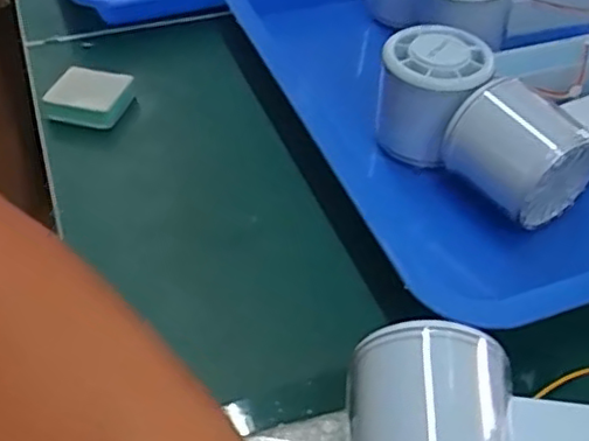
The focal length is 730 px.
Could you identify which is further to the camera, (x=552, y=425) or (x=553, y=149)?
(x=553, y=149)

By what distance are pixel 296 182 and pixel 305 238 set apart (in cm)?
4.0

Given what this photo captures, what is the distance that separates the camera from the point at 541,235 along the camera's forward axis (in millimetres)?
363

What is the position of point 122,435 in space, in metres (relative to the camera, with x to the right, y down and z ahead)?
(-0.050, 0.062, 0.213)

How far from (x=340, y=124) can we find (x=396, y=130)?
102mm

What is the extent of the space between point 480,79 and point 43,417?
0.841ft

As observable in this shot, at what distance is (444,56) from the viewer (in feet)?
1.193

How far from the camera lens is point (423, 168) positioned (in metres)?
0.392

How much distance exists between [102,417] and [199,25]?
0.347 m

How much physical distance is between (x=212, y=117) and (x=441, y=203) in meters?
0.150

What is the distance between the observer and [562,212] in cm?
36.7

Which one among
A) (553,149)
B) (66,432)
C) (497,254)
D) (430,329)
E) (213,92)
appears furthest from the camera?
(213,92)

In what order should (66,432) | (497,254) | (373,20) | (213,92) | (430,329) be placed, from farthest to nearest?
(373,20) > (213,92) > (497,254) > (430,329) > (66,432)

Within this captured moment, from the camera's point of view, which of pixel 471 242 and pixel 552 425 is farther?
pixel 471 242

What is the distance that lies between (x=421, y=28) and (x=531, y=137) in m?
0.091

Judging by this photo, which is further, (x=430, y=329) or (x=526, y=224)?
(x=526, y=224)

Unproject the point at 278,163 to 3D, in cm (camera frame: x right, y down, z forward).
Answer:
(-0.9, -3.2, 41.1)

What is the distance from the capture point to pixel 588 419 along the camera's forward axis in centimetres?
25.6

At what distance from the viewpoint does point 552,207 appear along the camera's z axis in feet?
1.177

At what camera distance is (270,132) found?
426mm

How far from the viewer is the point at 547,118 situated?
34.5 centimetres

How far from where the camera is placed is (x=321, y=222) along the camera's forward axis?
1.213ft

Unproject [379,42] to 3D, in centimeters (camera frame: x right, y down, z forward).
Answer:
(6.0, -12.7, 51.5)
